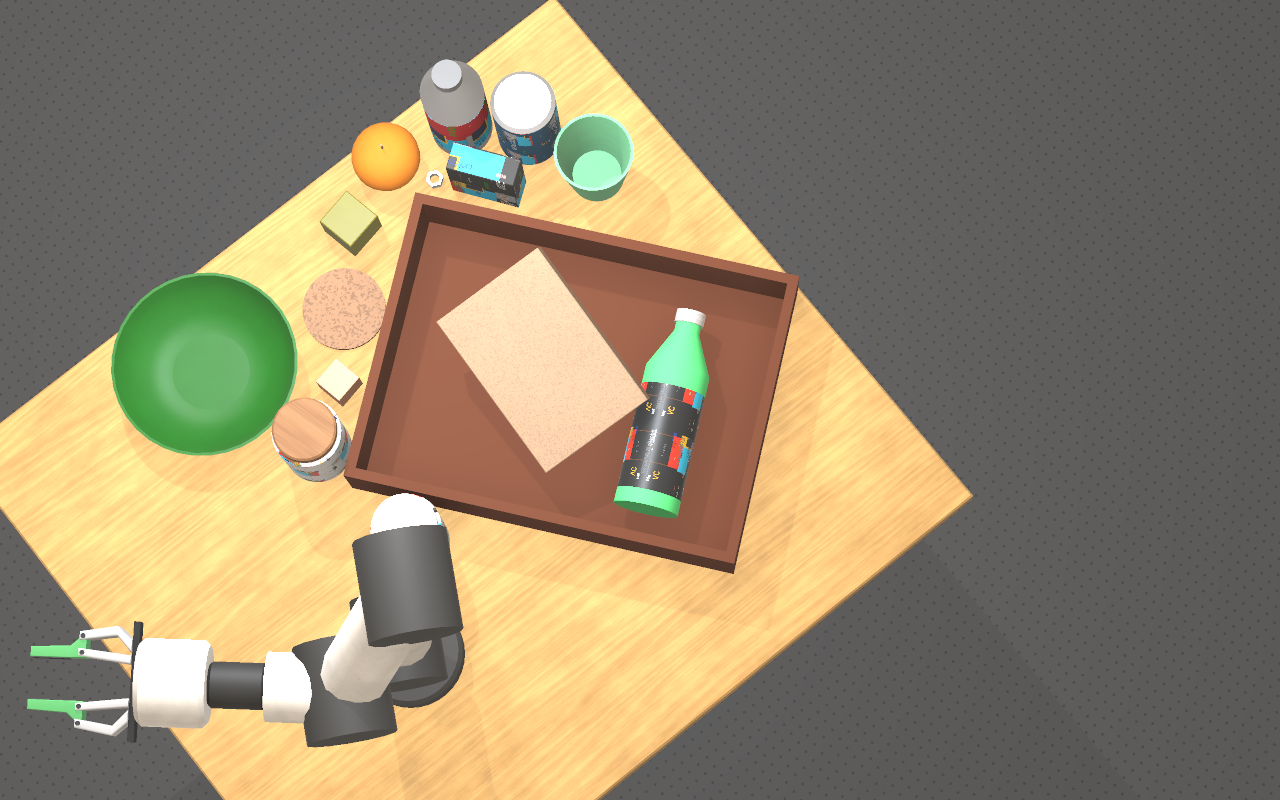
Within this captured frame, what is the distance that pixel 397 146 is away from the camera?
3.02 m

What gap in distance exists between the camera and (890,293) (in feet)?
12.30

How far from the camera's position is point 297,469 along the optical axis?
294.8 centimetres

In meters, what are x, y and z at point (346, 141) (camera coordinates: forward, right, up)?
(3.808, -0.380, 0.335)

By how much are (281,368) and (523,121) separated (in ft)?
1.17

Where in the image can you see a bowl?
(204,364)

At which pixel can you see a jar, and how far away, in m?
(311,439), 2.906 m

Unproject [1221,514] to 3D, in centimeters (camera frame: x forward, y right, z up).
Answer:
(368.4, 72.8, -14.3)

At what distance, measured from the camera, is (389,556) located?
98.10 inches

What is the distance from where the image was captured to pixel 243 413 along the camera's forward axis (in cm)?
302.4

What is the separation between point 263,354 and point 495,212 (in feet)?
0.93

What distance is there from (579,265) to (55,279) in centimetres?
100.5

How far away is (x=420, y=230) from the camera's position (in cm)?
301.7

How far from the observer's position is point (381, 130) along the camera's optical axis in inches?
119.05

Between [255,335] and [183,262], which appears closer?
[255,335]

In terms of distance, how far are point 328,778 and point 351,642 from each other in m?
0.43

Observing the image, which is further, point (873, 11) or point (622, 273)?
point (873, 11)

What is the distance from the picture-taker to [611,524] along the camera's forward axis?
9.829ft

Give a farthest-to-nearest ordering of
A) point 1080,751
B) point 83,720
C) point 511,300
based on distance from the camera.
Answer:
point 1080,751 > point 511,300 > point 83,720
